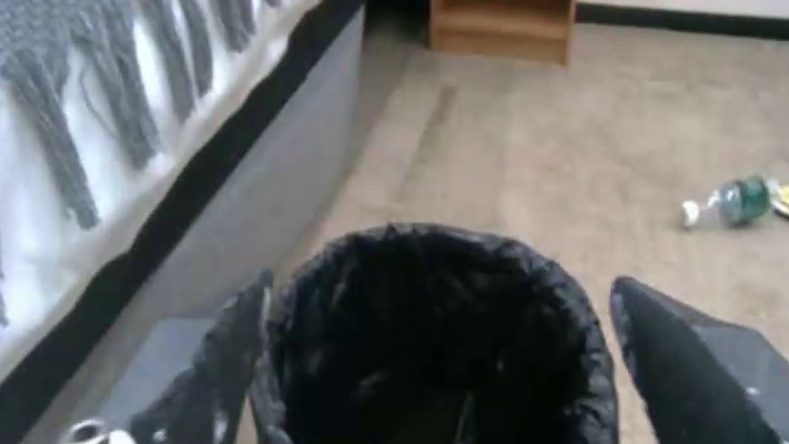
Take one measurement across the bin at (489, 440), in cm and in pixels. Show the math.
True size ~ 23.0 cm
Endpoints: (256, 440), (618, 440)
Size in the image = 618 - 256 = 362 px
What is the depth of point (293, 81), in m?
0.879
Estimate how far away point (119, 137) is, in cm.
41.8
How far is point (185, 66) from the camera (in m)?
0.477
